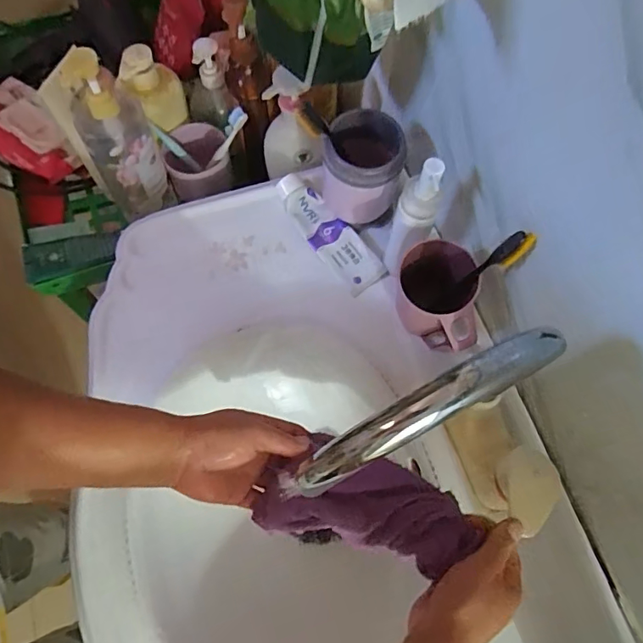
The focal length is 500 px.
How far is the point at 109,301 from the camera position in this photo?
1.895ft

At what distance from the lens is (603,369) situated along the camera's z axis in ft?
1.32

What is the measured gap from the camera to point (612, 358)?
390 millimetres

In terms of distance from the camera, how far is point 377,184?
0.52m

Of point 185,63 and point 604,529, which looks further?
point 185,63

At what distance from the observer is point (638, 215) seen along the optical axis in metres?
0.42

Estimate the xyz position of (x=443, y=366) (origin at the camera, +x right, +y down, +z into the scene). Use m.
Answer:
(0.131, 0.049, 0.542)

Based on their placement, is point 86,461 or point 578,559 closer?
point 86,461

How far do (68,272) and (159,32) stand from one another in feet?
1.25

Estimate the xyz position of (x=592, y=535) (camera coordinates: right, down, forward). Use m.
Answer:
(0.269, 0.212, 0.499)

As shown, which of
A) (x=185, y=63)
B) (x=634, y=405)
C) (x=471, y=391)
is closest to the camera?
(x=471, y=391)

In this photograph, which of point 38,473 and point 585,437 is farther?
point 585,437

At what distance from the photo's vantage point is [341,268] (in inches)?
23.74

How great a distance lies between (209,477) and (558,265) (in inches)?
14.24

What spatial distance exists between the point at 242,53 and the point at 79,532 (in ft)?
1.73

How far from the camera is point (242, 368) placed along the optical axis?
0.61m

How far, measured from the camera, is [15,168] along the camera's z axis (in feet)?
2.36

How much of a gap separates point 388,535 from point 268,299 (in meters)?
0.29

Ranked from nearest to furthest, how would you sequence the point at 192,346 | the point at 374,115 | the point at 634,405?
1. the point at 634,405
2. the point at 374,115
3. the point at 192,346

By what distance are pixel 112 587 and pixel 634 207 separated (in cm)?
57.4

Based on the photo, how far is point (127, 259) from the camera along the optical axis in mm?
594

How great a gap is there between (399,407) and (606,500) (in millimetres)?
312

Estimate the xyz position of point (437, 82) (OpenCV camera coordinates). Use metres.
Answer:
(0.115, -0.238, 0.502)
